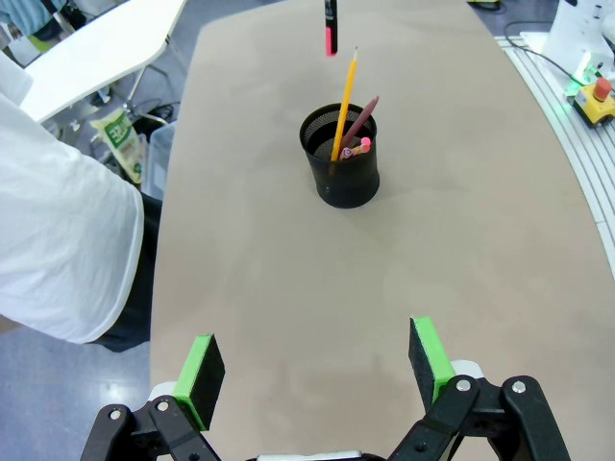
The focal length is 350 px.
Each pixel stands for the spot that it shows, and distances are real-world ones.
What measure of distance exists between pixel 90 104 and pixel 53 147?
2.929m

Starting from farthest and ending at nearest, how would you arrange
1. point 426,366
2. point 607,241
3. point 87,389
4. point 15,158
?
point 87,389
point 607,241
point 15,158
point 426,366

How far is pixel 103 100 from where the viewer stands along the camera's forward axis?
2561 millimetres

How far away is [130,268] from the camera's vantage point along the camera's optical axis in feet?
1.921

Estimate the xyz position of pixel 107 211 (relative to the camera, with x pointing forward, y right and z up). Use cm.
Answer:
(53.8, -35.0, 4.8)

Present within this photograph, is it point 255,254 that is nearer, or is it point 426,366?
point 426,366

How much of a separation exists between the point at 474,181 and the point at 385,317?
207mm

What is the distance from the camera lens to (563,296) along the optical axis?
326 mm

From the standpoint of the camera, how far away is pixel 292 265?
0.417 meters

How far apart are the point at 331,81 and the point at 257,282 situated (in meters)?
0.345

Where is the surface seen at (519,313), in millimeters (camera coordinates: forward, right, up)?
(334, 236, -83)

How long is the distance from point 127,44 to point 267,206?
767 mm

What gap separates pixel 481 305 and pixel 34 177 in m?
0.628

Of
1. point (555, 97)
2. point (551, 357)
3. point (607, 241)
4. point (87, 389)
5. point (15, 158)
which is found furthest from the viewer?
point (87, 389)

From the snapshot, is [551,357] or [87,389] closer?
[551,357]

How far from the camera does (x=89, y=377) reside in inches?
57.33

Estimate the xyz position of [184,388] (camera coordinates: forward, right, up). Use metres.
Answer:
(0.108, -0.043, -0.052)

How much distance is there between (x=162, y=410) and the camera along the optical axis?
0.094 meters

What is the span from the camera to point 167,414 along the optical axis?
93 millimetres

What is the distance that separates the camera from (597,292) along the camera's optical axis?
0.315 m

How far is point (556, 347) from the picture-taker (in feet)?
1.009

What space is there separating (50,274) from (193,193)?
0.888ft
